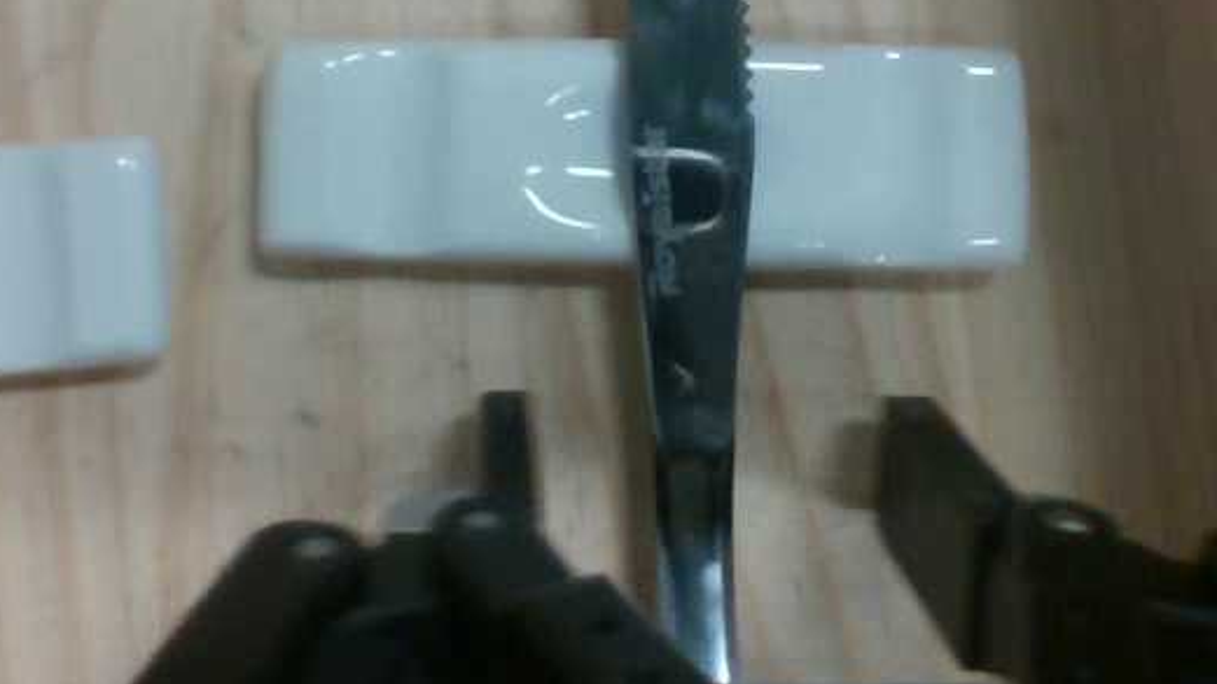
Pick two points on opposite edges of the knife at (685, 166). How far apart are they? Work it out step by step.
Physical size ≈ 1.7 cm
Edge pixels: (629, 166), (753, 166)
Size in pixels = 753 − 629 = 124 px
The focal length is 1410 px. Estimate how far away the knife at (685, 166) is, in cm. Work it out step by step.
Depth = focal length × physical size / size in pixels = 1410 × 1.7 / 124 = 19.3 cm
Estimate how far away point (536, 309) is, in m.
0.212
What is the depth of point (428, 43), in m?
0.206
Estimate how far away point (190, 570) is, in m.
0.211
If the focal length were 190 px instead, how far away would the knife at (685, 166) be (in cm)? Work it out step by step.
Depth = focal length × physical size / size in pixels = 190 × 1.7 / 124 = 2.6 cm
